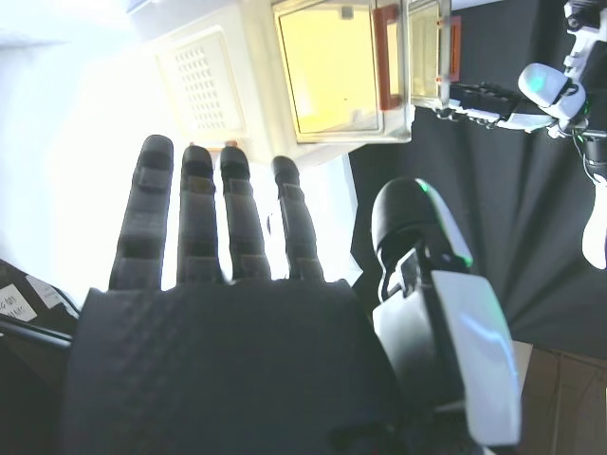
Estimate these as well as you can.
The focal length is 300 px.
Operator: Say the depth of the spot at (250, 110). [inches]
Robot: 9.3
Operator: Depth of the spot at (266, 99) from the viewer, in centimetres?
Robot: 22.8
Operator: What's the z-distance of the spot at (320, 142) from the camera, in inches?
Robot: 9.9
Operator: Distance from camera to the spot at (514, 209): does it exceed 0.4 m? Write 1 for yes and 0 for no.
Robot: 1
